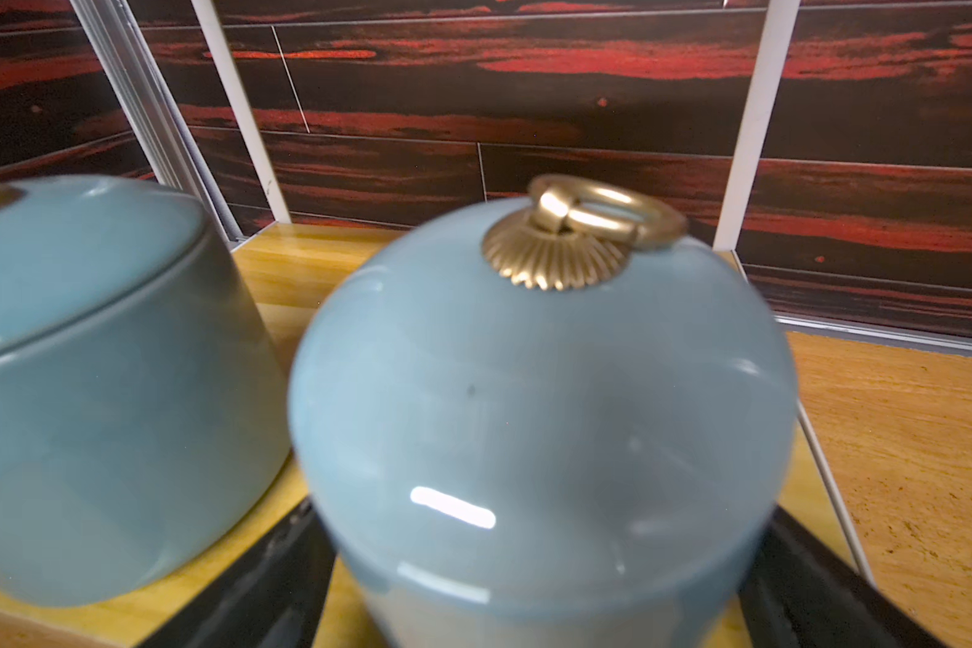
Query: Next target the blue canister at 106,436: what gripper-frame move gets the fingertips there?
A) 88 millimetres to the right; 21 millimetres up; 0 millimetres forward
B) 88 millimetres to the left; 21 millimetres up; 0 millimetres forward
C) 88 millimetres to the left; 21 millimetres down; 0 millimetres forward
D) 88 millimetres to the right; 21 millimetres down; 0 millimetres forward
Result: B) 88 millimetres to the left; 21 millimetres up; 0 millimetres forward
